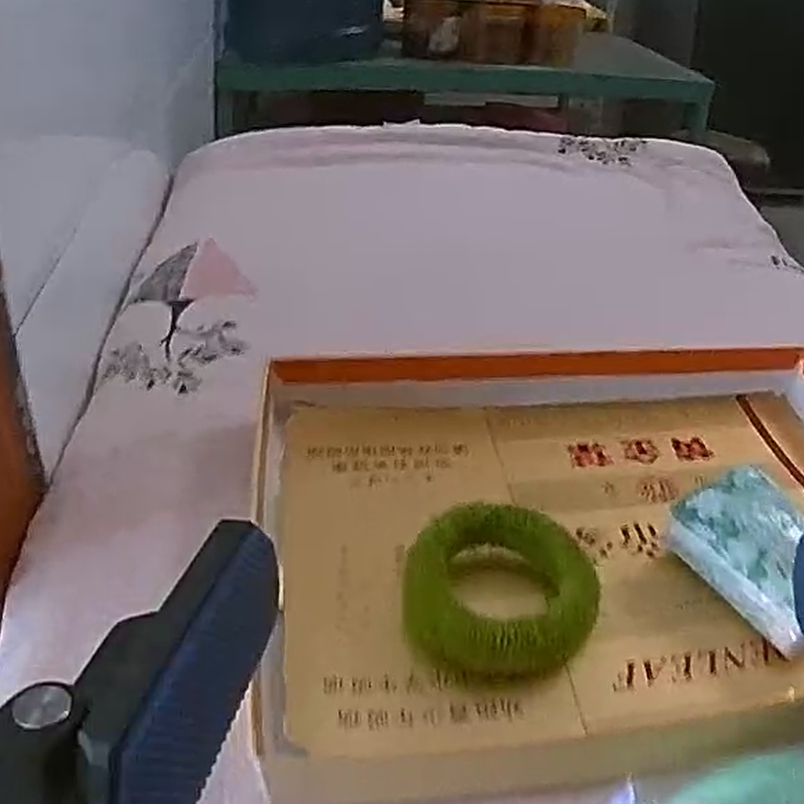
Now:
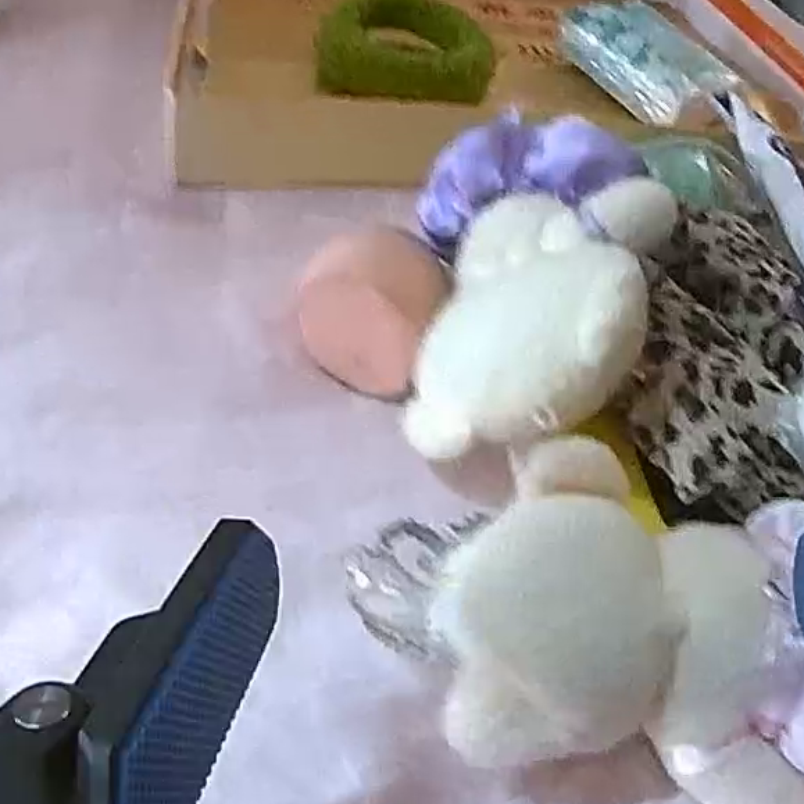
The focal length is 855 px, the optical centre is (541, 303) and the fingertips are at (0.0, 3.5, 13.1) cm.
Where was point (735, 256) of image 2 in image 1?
out of view
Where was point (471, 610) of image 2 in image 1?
out of view
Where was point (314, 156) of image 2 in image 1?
[417, 787]
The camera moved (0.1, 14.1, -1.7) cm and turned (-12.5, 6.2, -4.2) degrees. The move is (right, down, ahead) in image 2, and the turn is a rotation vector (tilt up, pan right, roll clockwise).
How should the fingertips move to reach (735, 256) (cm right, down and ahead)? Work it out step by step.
Match in image 1: out of view, so can't triangulate
Depth by eye ~ 21.9 cm
Right of the camera = (x - centre x) * depth / focal length = (735 - 541) * 21.9 / 855 = 5.0 cm
Down from the camera = (y - centre y) * depth / focal length = (256 - 303) * 21.9 / 855 = -1.2 cm
From the fingertips = (right, down, depth) - fingertips = (5.0, -1.2, 21.9) - (0.0, 3.5, 13.1) = (5.0, -4.7, 8.8) cm
Between the fingers? no
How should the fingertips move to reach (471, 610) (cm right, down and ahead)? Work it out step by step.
Match in image 1: out of view, so can't triangulate
Depth by eye ~ 12.8 cm
Right of the camera ~ -1.1 cm
Down from the camera ~ 4.8 cm
From the fingertips = (right, down, depth) - fingertips = (-1.1, 4.8, 12.8) - (0.0, 3.5, 13.1) = (-1.1, 1.3, -0.3) cm
Between the fingers? maybe
